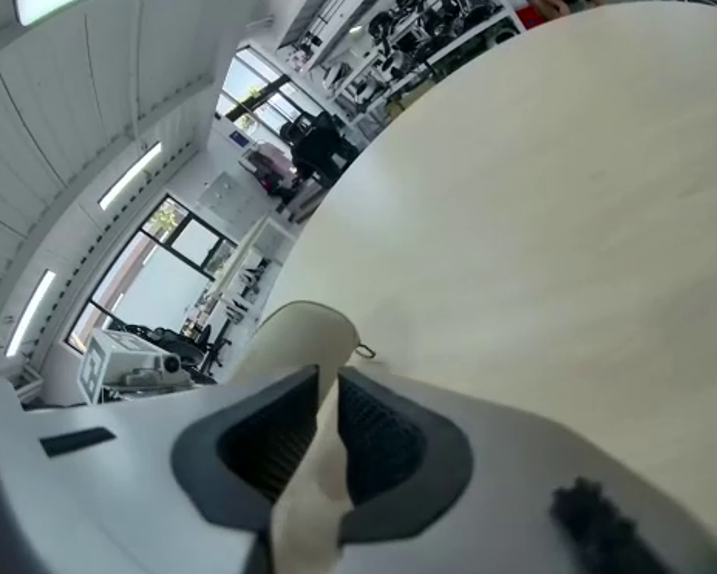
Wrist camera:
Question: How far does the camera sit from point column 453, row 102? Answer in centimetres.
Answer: It's 38.8 centimetres away.

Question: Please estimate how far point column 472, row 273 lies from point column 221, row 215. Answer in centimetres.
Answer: Straight line: 474.3 centimetres.

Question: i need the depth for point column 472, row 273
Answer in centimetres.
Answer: I'd estimate 18.9 centimetres.

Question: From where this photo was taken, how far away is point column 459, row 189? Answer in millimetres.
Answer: 253 millimetres from the camera.

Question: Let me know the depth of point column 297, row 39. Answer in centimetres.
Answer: Maybe 179.1 centimetres.

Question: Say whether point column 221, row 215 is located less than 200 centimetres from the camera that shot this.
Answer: no

